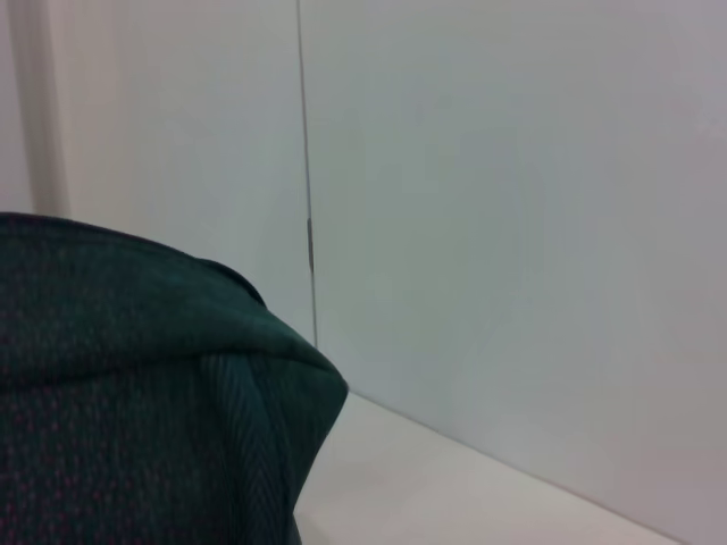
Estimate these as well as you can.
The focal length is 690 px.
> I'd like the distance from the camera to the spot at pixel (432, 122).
~18.1 inches
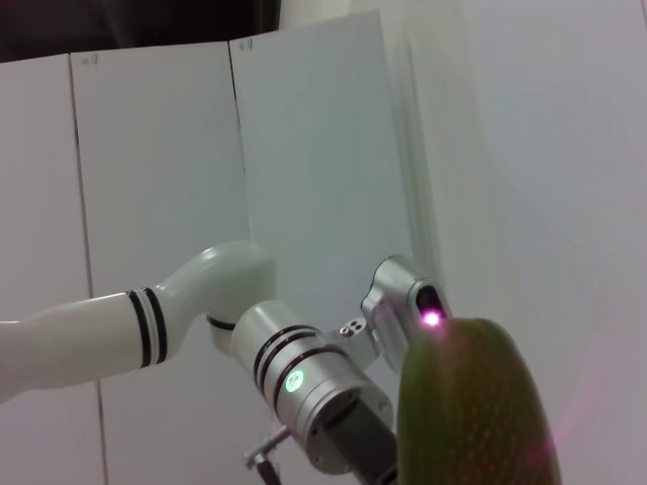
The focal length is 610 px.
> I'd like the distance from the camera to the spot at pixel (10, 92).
~56.5 inches
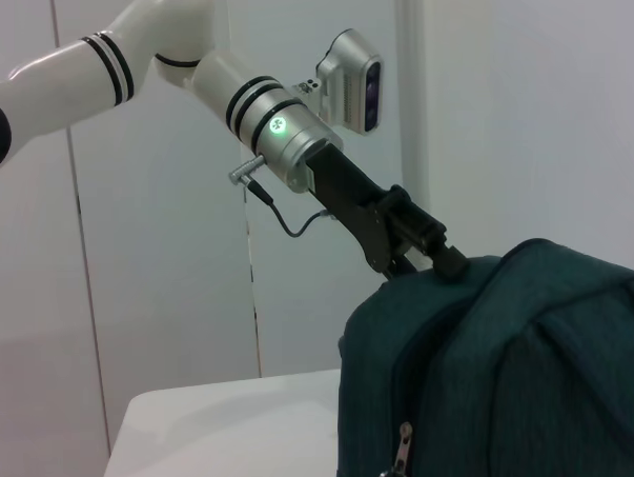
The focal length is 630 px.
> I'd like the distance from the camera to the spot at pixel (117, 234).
~60.6 inches
